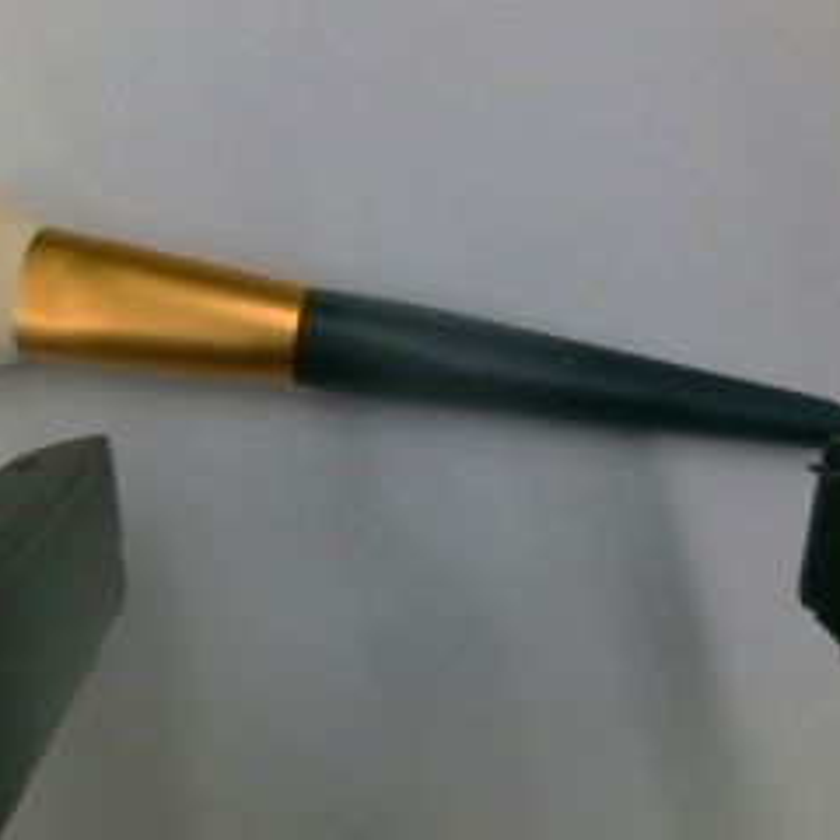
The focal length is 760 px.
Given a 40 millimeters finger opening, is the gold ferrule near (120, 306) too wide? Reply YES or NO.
NO
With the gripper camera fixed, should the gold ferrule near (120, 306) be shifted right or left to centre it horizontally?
right
